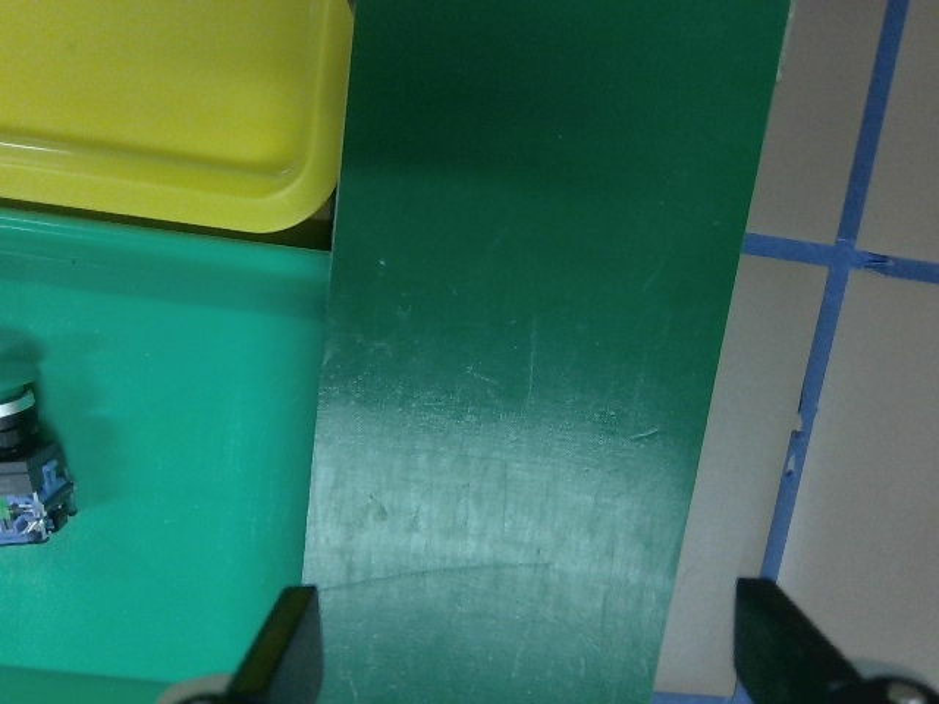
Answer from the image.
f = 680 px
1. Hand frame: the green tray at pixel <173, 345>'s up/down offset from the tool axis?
4.3 centimeters up relative to the gripper axis.
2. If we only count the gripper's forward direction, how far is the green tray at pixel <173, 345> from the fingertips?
About 16.3 centimeters.
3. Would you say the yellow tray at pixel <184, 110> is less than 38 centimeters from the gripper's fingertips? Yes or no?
yes
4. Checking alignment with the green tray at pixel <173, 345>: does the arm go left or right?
Left!
